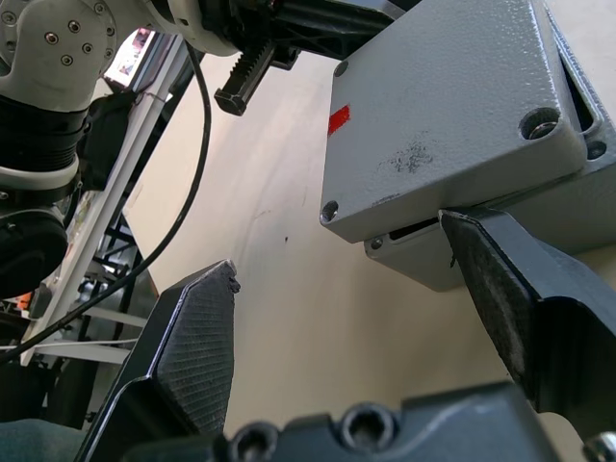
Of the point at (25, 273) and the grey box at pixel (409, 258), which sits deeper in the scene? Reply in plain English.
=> I'd go with the point at (25, 273).
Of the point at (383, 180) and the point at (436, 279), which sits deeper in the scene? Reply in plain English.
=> I'd go with the point at (436, 279).
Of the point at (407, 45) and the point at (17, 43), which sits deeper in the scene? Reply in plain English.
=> I'd go with the point at (17, 43).
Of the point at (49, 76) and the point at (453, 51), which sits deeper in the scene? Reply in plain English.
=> I'd go with the point at (49, 76).
